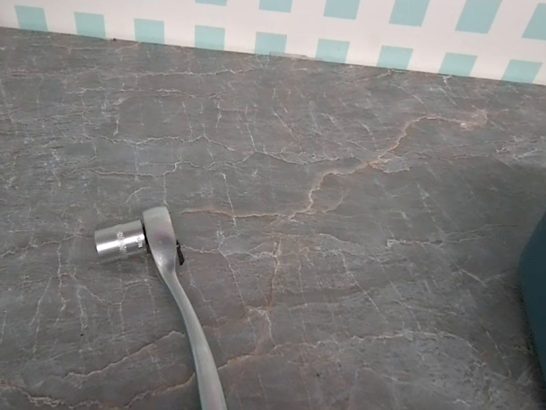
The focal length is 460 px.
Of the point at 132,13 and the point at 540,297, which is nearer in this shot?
the point at 540,297

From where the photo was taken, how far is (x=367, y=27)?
437 mm

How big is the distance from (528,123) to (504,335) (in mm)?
204

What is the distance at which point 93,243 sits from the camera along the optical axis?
0.813 feet

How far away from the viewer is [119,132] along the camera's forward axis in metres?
0.314

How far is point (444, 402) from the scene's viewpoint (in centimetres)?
22.0

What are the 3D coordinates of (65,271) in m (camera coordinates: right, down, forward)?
(-0.112, 0.033, 0.233)

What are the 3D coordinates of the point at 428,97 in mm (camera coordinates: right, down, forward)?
(126, -84, 395)

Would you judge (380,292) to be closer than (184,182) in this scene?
Yes

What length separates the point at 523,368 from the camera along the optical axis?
23.9 cm

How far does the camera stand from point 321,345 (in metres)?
0.229

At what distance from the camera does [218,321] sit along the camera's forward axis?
228 millimetres

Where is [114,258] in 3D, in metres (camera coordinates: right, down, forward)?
(-0.085, 0.027, 0.234)

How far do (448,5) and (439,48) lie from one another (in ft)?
0.124

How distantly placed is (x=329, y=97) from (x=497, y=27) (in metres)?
0.183

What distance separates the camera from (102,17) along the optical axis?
1.397 ft

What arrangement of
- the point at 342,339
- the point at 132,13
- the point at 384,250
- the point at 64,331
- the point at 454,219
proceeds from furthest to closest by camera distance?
the point at 132,13, the point at 454,219, the point at 384,250, the point at 342,339, the point at 64,331

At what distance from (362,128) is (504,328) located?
0.529 feet

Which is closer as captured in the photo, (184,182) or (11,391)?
(11,391)

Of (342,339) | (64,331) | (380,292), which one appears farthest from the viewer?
(380,292)

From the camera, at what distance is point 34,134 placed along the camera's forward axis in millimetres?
300

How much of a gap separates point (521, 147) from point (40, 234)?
34.1 centimetres

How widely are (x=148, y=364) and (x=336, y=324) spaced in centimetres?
9.5
